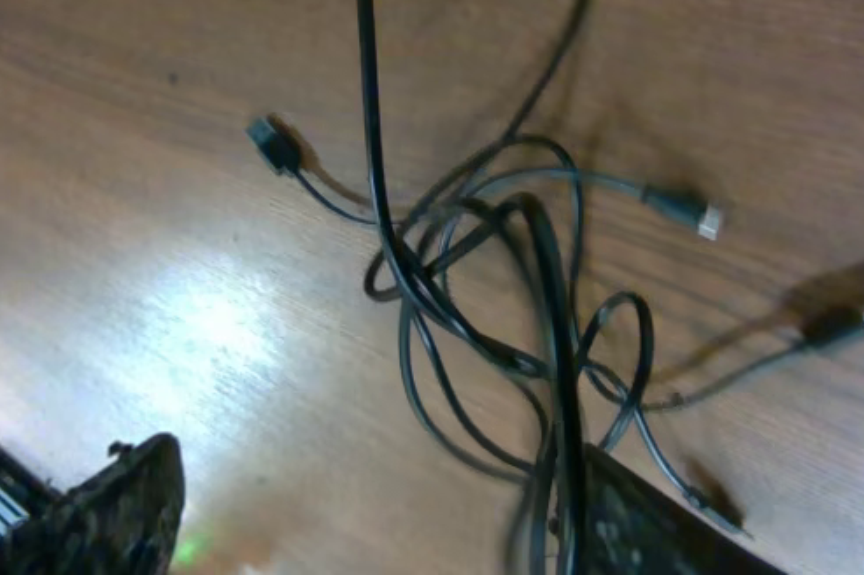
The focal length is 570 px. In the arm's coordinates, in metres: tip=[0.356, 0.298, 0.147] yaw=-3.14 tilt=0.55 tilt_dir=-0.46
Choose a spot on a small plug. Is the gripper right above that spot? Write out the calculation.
Small plug: at (684, 205)
Going straight down, the gripper lands at: (562, 282)
Offset right in the picture ≈ 0.040 m
Offset up in the picture ≈ 0.033 m
Picture right, in the arm's axes = (cos(yaw), sin(yaw)) = (cos(-3.14), sin(-3.14)) = (-1.000, -0.002)
Picture up, in the arm's axes = (-sin(yaw), cos(yaw)) = (0.002, -1.000)
Move = offset right × picture right + offset up × picture up = 0.040 × (-1.000, -0.002) + 0.033 × (0.002, -1.000) = (-0.040, -0.033) m
Goal = tip + move = (0.356, 0.298) + (-0.040, -0.033) = (0.316, 0.265) m
Length of the move = √((-0.040)² + (-0.033)²) = 0.052 m
Lined up (within 0.02 m)? 0.052 ≥ 0.02, so no
